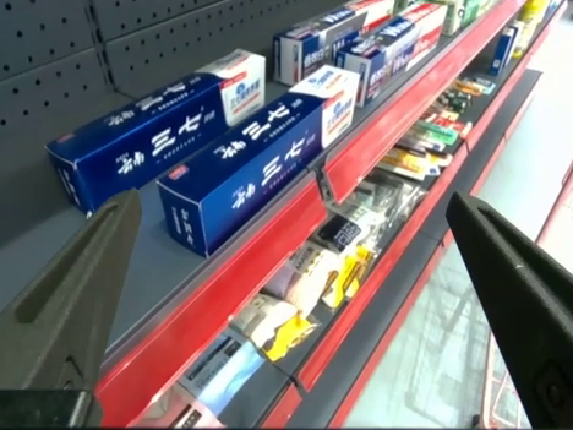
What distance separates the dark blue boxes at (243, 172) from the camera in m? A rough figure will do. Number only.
0.29

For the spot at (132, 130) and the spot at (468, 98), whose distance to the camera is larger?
spot at (468, 98)

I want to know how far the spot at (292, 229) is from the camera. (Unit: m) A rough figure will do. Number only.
0.35

